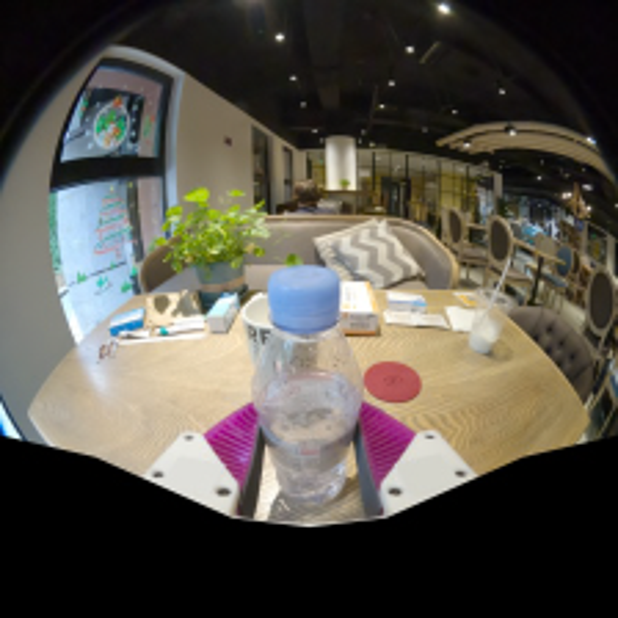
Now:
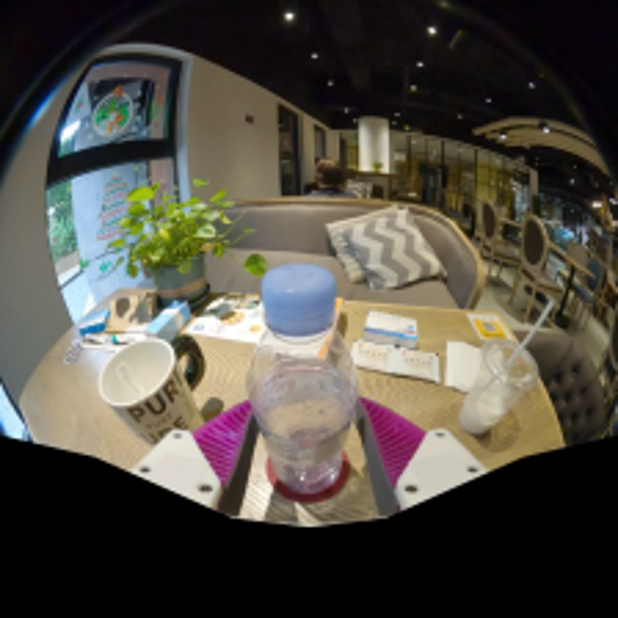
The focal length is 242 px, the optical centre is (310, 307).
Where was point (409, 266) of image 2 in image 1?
[393, 269]
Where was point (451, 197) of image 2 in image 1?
[415, 208]
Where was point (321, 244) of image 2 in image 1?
[310, 256]
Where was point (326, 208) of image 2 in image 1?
[312, 224]
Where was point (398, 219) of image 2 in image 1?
[379, 230]
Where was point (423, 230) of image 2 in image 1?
[400, 238]
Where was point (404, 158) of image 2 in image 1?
[368, 174]
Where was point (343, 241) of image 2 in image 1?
[332, 252]
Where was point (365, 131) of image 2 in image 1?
[332, 150]
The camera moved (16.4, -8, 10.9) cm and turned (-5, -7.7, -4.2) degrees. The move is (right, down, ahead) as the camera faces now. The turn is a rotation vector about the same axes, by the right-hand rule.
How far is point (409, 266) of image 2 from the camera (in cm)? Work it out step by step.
Same point in image 1: (393, 269)
Lens distortion: too large to triangulate
Depth ≈ 103.6 cm
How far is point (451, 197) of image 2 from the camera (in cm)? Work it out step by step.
Same point in image 1: (415, 208)
Lens distortion: too large to triangulate
Depth ≈ 466.9 cm
